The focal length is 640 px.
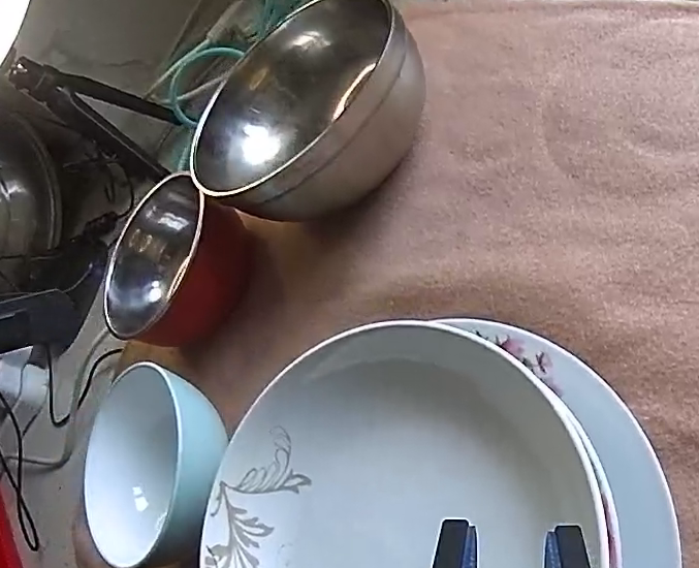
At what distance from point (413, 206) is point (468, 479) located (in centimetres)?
15.5

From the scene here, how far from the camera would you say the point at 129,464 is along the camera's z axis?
1.144 ft

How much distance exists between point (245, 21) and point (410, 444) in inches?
18.82

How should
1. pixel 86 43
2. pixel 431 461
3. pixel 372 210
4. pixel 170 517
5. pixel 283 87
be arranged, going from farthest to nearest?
pixel 86 43
pixel 283 87
pixel 372 210
pixel 170 517
pixel 431 461

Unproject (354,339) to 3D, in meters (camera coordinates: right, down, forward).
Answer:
(0.002, 0.021, 0.246)

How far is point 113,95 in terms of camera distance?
56.9 cm

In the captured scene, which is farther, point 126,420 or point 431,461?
point 126,420

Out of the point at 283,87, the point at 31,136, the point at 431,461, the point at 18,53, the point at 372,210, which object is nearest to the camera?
the point at 431,461

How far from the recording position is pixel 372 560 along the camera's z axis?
247 millimetres

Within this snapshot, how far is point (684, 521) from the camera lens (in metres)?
0.186

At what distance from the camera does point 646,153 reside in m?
0.259

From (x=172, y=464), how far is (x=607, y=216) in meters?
0.268

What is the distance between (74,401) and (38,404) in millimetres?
86

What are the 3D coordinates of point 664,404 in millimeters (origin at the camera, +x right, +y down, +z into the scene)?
(114, 43, 208)

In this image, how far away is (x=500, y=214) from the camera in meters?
0.295

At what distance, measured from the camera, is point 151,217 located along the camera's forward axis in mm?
425

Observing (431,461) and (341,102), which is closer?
(431,461)

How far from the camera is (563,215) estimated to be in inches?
10.75

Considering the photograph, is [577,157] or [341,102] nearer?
[577,157]

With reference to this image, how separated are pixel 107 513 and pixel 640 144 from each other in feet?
1.112

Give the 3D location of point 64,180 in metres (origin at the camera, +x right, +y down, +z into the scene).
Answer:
(-0.362, -0.137, 0.737)

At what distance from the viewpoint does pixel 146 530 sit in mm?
319

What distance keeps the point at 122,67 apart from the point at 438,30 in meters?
0.397
